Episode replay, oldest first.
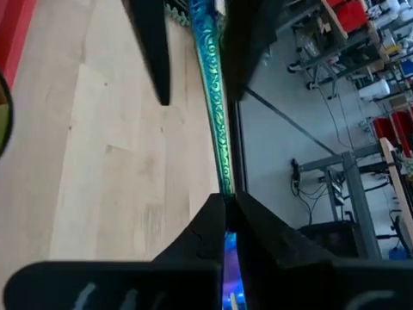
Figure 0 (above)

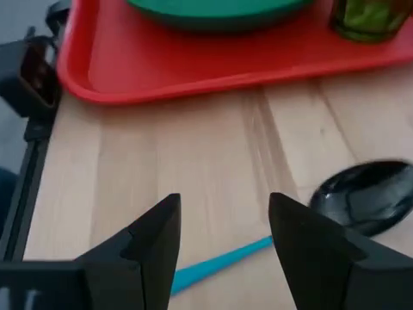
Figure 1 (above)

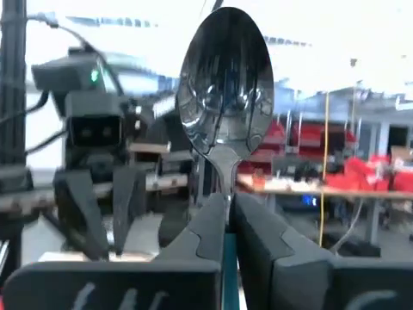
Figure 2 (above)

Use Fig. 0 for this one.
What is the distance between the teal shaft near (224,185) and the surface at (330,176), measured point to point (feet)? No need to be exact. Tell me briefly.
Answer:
approx 10 feet
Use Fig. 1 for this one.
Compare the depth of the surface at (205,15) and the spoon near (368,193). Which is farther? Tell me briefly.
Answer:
Probably the surface at (205,15).
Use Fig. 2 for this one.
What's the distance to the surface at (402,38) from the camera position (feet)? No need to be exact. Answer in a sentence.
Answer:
The surface at (402,38) sits about 13 feet away.
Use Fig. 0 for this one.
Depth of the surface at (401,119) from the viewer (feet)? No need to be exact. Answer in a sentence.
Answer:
Its depth is about 15 feet.
